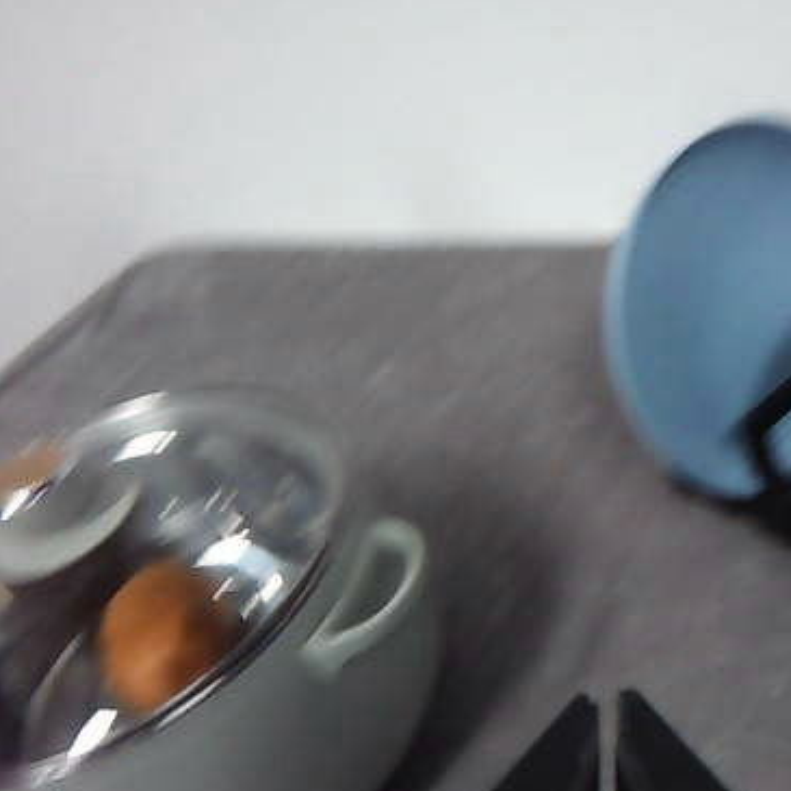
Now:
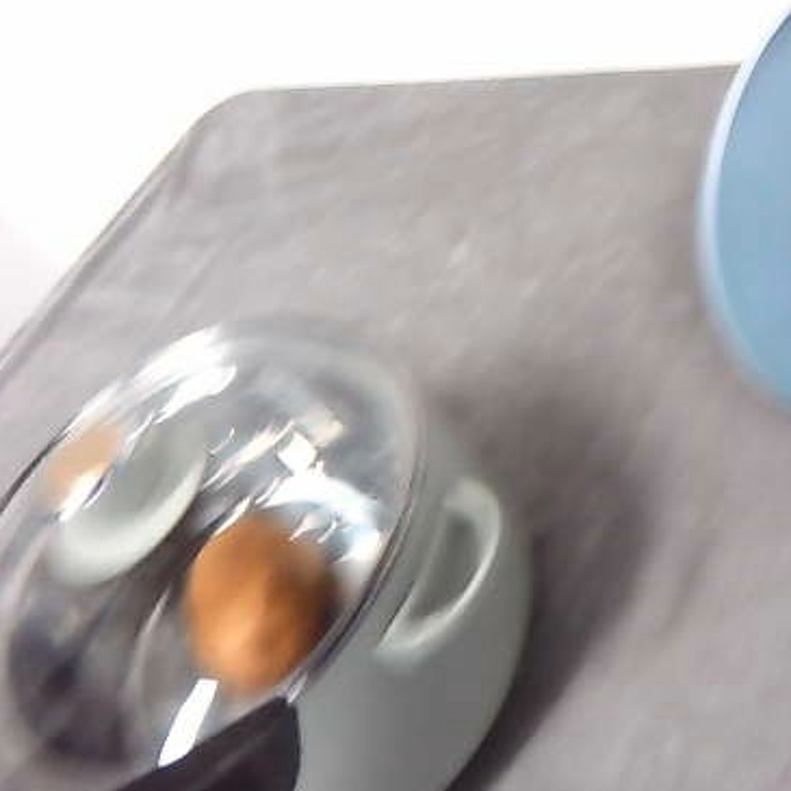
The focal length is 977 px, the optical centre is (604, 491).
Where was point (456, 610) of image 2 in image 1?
[381, 617]
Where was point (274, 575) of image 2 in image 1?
[190, 614]
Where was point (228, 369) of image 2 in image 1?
[168, 433]
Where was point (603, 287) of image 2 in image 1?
[516, 403]
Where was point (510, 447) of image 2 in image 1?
[424, 533]
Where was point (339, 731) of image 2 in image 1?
[256, 735]
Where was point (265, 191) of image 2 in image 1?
[192, 324]
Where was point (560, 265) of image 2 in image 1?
[476, 386]
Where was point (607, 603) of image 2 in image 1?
[515, 663]
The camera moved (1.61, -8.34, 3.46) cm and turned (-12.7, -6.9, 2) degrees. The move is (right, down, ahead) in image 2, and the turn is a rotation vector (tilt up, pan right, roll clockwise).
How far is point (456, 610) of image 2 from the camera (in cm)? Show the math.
Same point in image 1: (381, 617)
Lens distortion: small
Corrected for the turn = (381, 617) rotated by (12.7, 6.9, -2) degrees = (504, 404)
Shift in y = 404 − 610 = -206 px
Pixels from centre = 404 − 491 = -87 px
Depth = (focal length × move down − pixels from centre × move ahead) ÷ shift = (977 × (-8.34) − (-87) × 3.46) ÷ (-206) = (-8148.18 − (-301.02)) ÷ (-206) = -7847.16 ÷ (-206) = 38.1 cm
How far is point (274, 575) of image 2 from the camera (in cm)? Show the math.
Same point in image 1: (190, 614)
Lens distortion: small
Corrected for the turn = (190, 614) rotated by (12.7, 6.9, -2) degrees = (325, 407)
Shift in y = 407 − 575 = -168 px
Pixels from centre = 407 − 491 = -84 px
Depth = (focal length × move down − pixels from centre × move ahead) ÷ shift = (977 × (-8.34) − (-84) × 3.46) ÷ (-168) = (-8148.18 − (-290.64)) ÷ (-168) = -7857.54 ÷ (-168) = 46.8 cm
